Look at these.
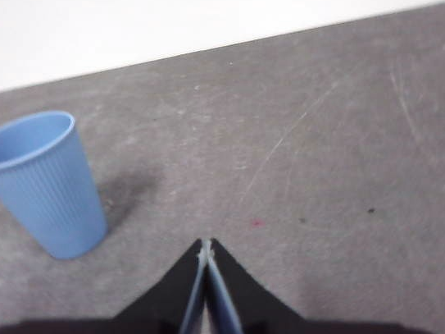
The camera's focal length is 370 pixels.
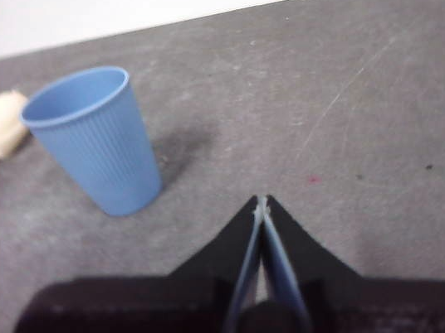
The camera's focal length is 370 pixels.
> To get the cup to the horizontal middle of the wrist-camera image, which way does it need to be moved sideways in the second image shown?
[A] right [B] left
A
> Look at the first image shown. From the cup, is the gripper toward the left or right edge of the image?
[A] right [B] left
A
